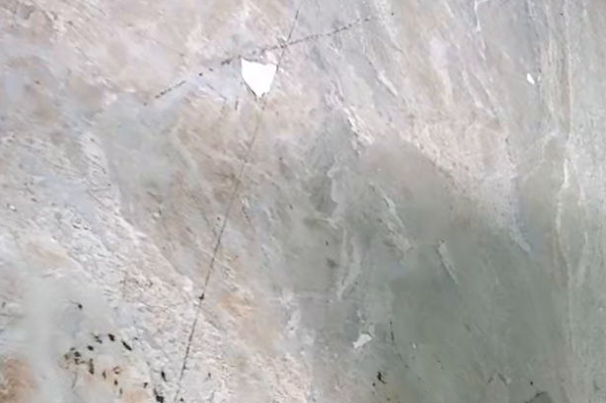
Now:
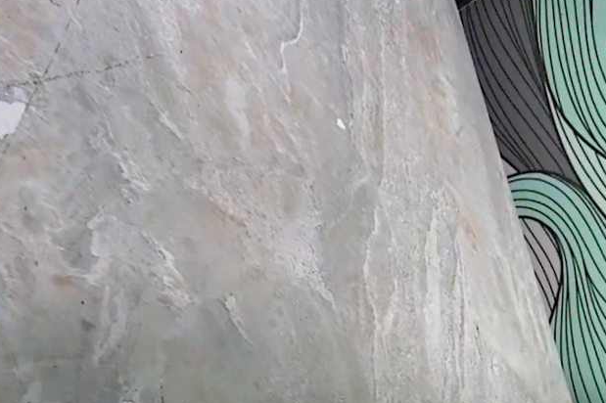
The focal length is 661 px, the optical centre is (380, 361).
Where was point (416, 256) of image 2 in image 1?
[603, 211]
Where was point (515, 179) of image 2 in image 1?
out of view
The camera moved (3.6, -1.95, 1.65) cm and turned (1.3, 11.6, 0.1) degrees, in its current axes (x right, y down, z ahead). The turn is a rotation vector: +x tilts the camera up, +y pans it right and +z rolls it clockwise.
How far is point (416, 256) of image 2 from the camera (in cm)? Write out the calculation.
Match in image 1: (603, 211)
Lens distortion: small, but non-square pixels can throw off triangulation
Estimated depth ≈ 49.3 cm
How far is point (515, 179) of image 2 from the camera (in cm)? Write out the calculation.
Match in image 1: out of view, so can't triangulate
Estimated depth ≈ 79.1 cm
